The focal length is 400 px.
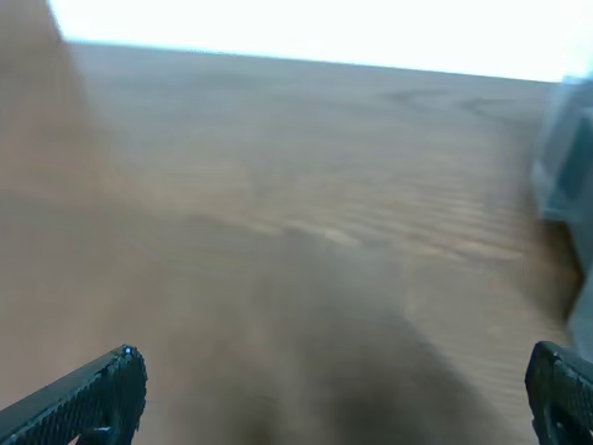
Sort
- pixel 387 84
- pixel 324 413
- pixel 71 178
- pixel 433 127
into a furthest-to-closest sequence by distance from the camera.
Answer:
1. pixel 387 84
2. pixel 433 127
3. pixel 71 178
4. pixel 324 413

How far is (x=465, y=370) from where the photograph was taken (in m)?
0.22

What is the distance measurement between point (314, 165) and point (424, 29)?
0.915 ft

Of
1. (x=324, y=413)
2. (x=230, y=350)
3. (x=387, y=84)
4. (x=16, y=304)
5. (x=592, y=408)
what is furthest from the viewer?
(x=387, y=84)

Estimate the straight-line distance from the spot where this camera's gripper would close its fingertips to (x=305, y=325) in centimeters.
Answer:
15.2

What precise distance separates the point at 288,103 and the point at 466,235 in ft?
0.86

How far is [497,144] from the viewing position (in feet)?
1.29

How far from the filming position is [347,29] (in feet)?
1.73

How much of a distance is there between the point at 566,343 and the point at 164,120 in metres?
0.41

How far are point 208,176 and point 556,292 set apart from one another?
0.29 metres

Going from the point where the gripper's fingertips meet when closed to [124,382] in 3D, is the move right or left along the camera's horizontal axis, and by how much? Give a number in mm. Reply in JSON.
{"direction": "left", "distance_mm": 44}

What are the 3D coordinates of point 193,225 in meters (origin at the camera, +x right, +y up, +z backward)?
(-0.078, -0.002, -0.314)

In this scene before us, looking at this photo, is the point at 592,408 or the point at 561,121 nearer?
the point at 592,408

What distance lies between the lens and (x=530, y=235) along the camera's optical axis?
297 mm

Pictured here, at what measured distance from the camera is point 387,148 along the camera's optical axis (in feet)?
1.28

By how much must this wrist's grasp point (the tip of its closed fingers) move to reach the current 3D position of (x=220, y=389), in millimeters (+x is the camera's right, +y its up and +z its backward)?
(-47, -56, -123)

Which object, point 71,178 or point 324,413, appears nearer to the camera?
point 324,413

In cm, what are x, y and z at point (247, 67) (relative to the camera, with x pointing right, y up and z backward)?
(-6.5, 20.8, -54.5)

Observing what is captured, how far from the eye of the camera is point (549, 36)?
47.1cm

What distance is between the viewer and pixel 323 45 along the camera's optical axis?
0.55 m

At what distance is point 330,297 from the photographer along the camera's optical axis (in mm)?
260

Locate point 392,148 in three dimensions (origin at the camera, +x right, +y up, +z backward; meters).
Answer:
(0.094, 0.072, -0.389)

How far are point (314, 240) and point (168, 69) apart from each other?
0.37m

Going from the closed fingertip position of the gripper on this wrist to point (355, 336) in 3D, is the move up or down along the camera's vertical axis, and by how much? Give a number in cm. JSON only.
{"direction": "down", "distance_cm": 3.4}

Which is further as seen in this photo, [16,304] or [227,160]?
[227,160]

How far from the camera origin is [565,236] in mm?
293
